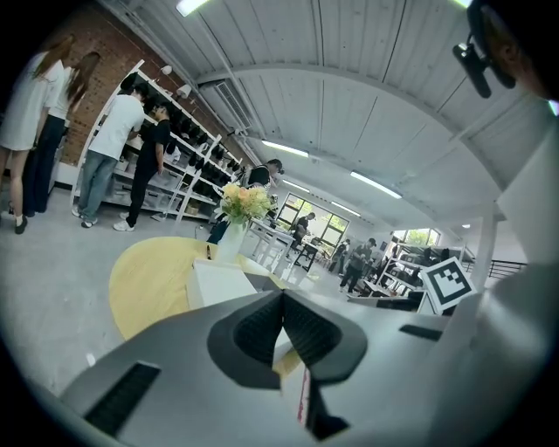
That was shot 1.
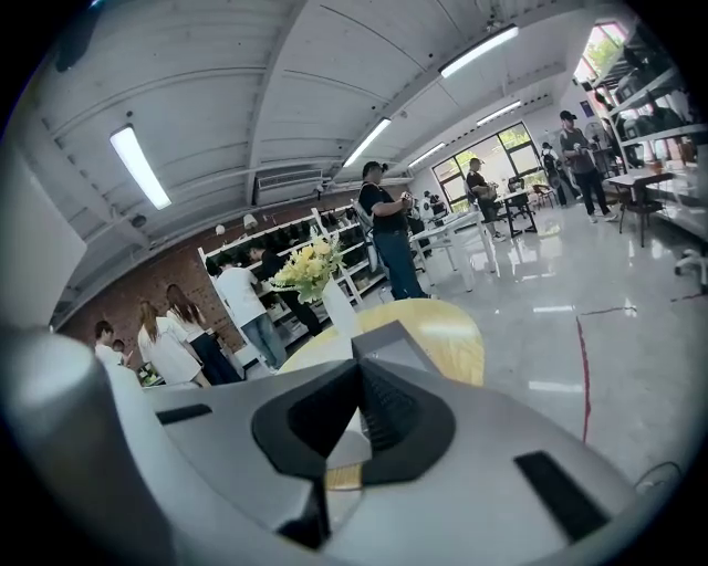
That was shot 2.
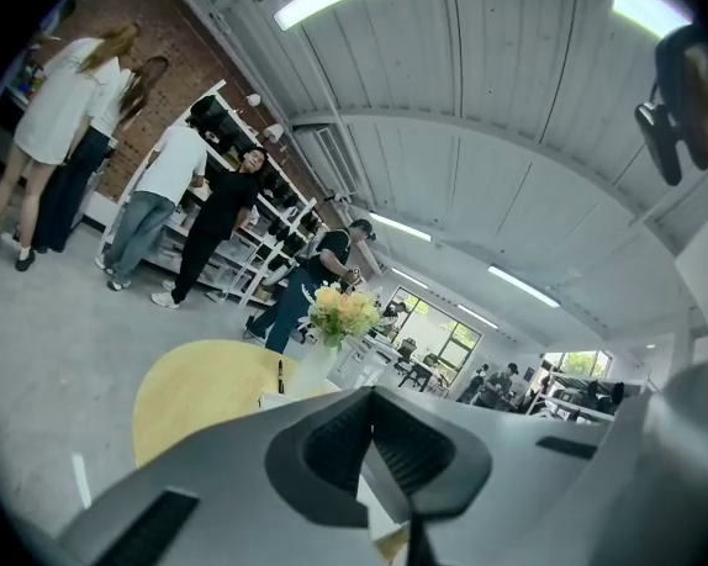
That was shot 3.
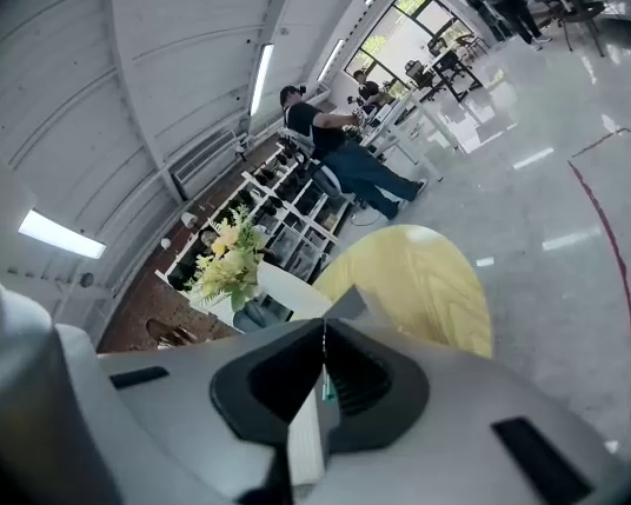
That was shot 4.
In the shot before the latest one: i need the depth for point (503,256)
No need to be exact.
About 8 feet from the camera.
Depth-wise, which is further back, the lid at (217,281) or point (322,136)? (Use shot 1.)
It's point (322,136).
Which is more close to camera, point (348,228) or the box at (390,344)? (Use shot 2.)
Looks like the box at (390,344).
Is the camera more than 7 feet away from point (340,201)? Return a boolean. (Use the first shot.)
True
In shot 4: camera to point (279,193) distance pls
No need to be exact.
Estimated at 9 feet.
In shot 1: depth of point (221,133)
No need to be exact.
9 feet or so.
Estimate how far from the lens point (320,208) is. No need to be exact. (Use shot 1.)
16 feet or so.
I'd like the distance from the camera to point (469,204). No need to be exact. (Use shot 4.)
The depth is 3 feet.
